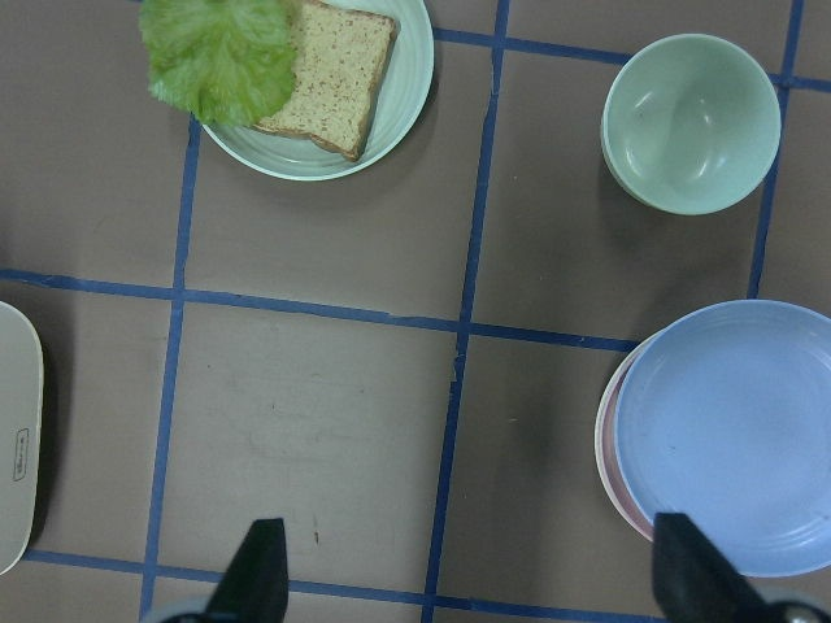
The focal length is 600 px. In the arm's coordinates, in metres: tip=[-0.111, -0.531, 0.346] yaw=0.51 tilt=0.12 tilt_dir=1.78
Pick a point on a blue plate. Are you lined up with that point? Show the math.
Blue plate: pixel (722, 418)
Where the gripper would land: (423, 380)
Offset right in the image ≈ 0.254 m
Offset up in the image ≈ -0.040 m
Image right, in the arm's axes = (cos(yaw), sin(yaw)) = (cos(0.51), sin(0.51)) = (0.873, 0.488)
Image up, in the arm's axes = (-sin(yaw), cos(yaw)) = (-0.488, 0.873)
Move = offset right × image right + offset up × image up = 0.254 × (0.873, 0.488) + (-0.040) × (-0.488, 0.873) = (0.241, 0.089) m
Target = tip + move = (-0.111, -0.531) + (0.241, 0.089) = (0.130, -0.442) m
Length of the move = √(0.241² + 0.089²) = 0.257 m
Lined up (within 0.02 m)? 0.257 ≥ 0.02, so no
